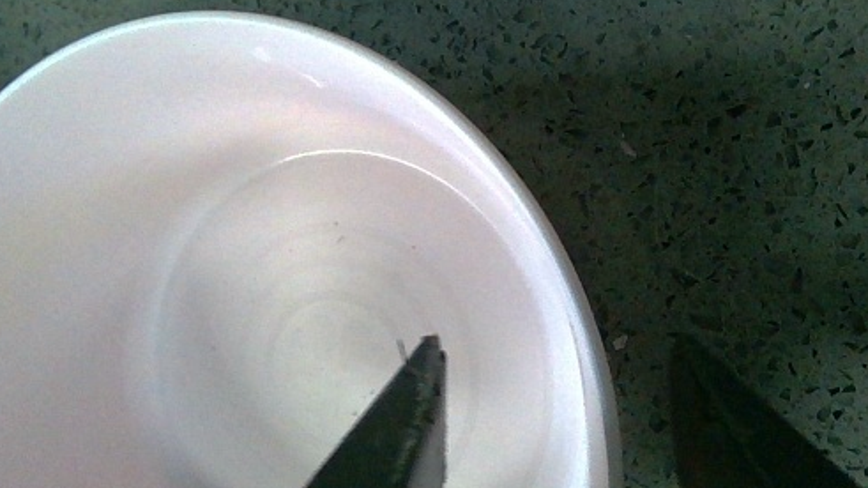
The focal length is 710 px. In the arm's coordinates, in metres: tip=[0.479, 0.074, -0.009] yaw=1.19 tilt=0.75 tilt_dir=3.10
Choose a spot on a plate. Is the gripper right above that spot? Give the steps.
Plate: pixel (204, 225)
Where the gripper would land: (581, 349)
Offset right in the image ≈ -0.072 m
Offset up in the image ≈ 0.022 m
Image right, in the arm's axes = (cos(yaw), sin(yaw)) = (cos(1.19), sin(1.19)) = (0.372, 0.928)
Image up, in the arm's axes = (-sin(yaw), cos(yaw)) = (-0.928, 0.372)
Move = offset right · image right + offset up · image up = -0.072 · (0.372, 0.928) + 0.022 · (-0.928, 0.372) = (-0.047, -0.059) m
Goal = tip + move = (0.479, 0.074) + (-0.047, -0.059) = (0.432, 0.015) m
Distance to move = √((-0.047)² + (-0.059)²) = 0.075 m
Lined up (within 0.02 m)? 0.075 ≥ 0.02, so no
